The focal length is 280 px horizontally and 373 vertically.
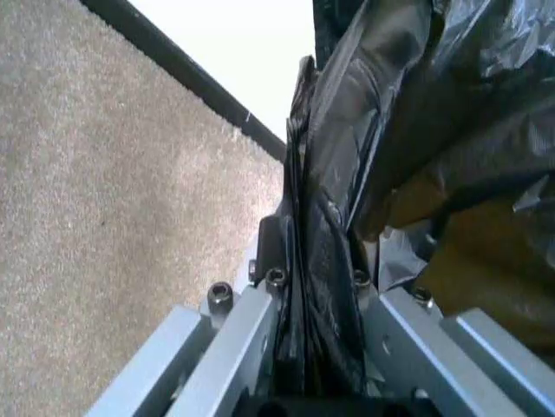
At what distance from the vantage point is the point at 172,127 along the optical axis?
0.487 meters

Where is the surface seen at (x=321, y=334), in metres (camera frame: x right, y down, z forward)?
(0.015, 0.030, 0.090)

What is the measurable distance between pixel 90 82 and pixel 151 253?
204 mm

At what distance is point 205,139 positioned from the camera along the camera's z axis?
0.544 meters

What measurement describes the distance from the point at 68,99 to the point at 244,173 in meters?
0.330

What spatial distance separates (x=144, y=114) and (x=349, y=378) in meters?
0.461

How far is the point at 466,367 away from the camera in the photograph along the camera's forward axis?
0.062 meters

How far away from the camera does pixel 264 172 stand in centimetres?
67.7

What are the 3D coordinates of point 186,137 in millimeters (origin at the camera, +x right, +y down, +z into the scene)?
(-163, -101, 508)

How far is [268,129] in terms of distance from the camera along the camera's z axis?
0.618 m

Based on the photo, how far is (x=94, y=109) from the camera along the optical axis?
391mm

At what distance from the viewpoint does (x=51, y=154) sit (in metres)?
0.348

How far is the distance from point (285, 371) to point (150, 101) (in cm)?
46.0

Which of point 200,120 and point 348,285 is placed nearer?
point 348,285

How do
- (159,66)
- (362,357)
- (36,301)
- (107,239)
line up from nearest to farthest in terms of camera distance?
1. (362,357)
2. (36,301)
3. (107,239)
4. (159,66)

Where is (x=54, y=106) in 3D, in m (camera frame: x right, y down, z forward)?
(-0.284, -0.101, 0.355)

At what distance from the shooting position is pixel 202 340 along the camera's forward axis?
0.079 meters

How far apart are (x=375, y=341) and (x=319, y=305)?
0.061 ft

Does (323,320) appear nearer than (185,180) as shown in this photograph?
Yes

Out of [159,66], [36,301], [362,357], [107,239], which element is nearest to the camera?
[362,357]

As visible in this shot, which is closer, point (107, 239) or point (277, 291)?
point (277, 291)

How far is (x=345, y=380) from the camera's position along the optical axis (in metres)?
0.085

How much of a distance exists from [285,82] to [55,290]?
1.342 ft
